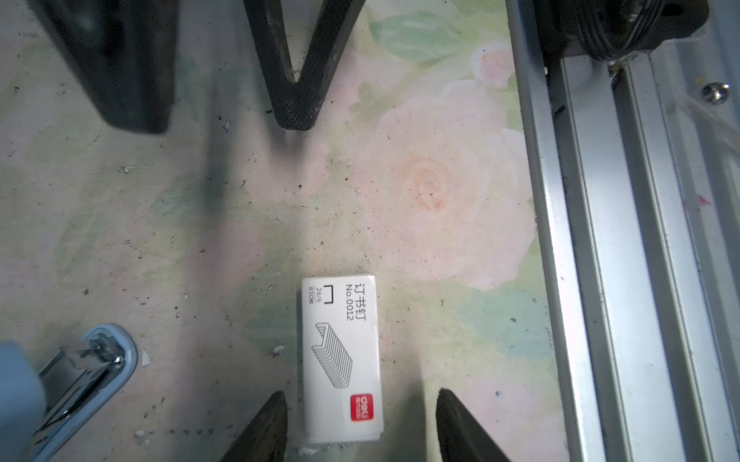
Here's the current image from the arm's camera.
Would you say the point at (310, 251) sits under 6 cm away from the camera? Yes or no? No.
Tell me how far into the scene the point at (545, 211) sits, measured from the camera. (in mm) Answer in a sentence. The camera is separated from the point at (545, 211) by 123 mm.
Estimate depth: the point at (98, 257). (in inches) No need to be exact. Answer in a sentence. In this image, the depth of the point at (98, 257) is roughly 5 in.
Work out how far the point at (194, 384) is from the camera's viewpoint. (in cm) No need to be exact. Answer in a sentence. The camera is separated from the point at (194, 384) by 12 cm.
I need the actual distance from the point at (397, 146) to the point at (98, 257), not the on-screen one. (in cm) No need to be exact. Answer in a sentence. Measured in 3D, the distance from the point at (397, 146) to the point at (98, 257) is 16 cm.
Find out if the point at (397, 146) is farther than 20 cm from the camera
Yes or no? No.
